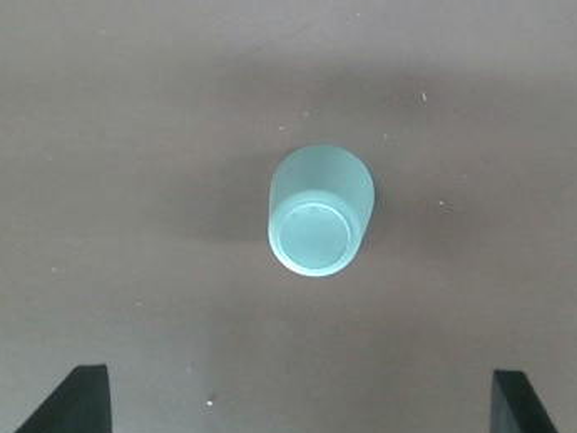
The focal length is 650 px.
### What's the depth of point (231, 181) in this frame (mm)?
481 mm

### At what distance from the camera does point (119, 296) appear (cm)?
52.3 cm

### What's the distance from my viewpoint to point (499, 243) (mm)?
474 mm

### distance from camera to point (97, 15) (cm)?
44.9 cm

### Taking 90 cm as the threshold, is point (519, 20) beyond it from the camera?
no

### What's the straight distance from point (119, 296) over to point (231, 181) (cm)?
13.1 cm

